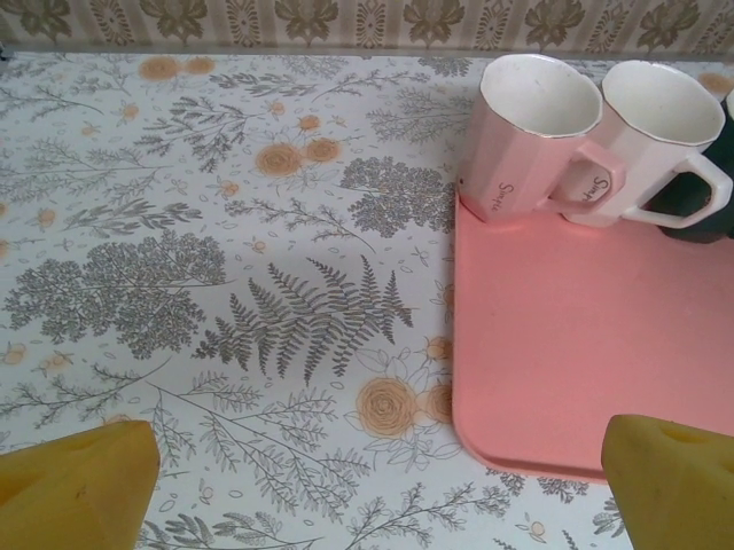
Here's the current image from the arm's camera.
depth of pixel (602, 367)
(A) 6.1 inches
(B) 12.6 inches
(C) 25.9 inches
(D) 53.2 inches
(B) 12.6 inches
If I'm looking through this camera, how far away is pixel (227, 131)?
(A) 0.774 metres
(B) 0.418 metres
(B) 0.418 metres
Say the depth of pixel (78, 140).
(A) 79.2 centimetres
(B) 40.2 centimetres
(B) 40.2 centimetres
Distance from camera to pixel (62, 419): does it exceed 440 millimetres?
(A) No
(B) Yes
(A) No
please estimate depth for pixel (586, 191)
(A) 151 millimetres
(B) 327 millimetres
(B) 327 millimetres
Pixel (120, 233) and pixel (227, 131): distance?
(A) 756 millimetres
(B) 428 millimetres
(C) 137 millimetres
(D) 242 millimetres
(C) 137 millimetres
